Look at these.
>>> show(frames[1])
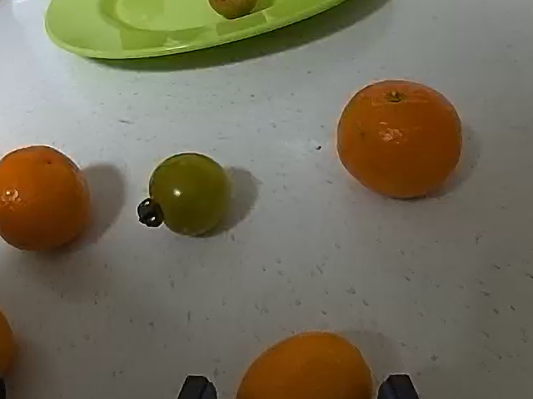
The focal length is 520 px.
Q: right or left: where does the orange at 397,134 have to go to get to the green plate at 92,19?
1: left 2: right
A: 1
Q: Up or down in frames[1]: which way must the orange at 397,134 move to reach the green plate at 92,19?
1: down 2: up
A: 2
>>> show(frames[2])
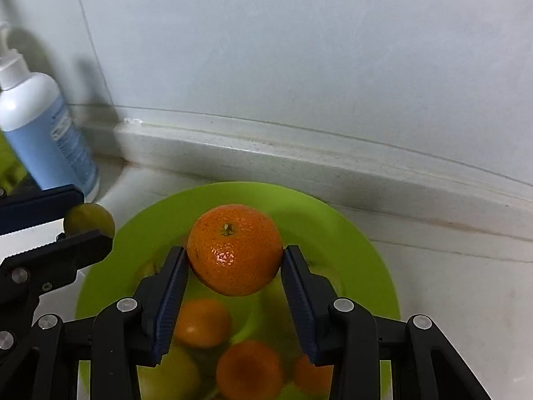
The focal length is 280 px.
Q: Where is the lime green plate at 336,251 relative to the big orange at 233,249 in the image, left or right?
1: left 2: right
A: 2
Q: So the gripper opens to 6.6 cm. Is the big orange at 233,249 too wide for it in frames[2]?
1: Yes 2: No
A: 2
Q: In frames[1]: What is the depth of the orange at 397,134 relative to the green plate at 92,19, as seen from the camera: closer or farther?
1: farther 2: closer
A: 2
